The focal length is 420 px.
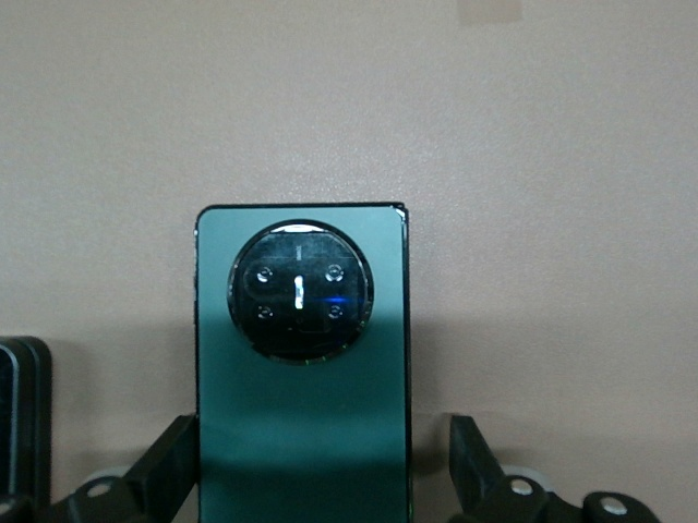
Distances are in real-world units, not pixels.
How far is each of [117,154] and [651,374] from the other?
0.670 ft

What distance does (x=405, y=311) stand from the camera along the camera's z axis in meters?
0.130

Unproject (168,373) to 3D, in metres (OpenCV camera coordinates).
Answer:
(-0.064, 0.037, 0.146)

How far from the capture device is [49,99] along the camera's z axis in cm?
14.7

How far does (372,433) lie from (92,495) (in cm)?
7.5

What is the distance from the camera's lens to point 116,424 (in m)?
0.146

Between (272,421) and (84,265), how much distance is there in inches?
3.37

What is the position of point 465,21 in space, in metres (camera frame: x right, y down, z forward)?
(0.040, -0.087, 0.149)

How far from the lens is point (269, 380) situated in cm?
12.9

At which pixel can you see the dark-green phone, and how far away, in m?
[301, 371], 0.129 m

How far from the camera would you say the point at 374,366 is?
0.129 metres

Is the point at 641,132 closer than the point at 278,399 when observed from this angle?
No

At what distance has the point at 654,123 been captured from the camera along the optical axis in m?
0.150

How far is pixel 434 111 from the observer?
149 millimetres

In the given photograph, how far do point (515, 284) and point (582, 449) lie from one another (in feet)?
0.207

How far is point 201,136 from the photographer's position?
5.81 inches
